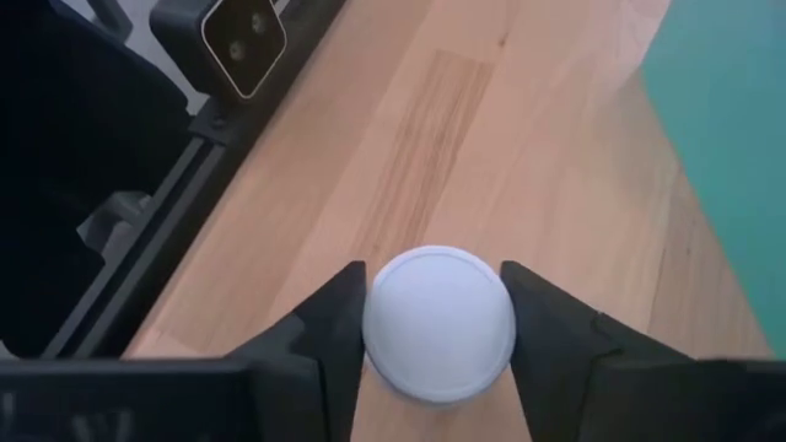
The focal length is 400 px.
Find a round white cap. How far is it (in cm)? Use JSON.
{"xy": [437, 314], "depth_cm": 9.3}
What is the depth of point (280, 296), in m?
0.169
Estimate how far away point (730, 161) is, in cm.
15.1
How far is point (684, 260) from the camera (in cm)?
16.4
